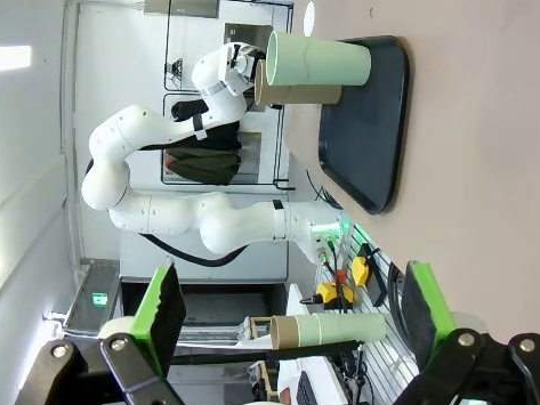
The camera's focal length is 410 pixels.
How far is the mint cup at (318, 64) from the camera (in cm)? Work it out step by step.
Physical size ≈ 6.9 cm
Edge pixels: (318, 39), (318, 83)
Size in pixels = 83 - 39 = 44 px
Distance from the camera = focal length · physical size / size in pixels = 410 · 6.9 / 44 = 64.3 cm
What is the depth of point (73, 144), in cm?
382.9
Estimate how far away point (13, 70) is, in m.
2.46
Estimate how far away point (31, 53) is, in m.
2.71
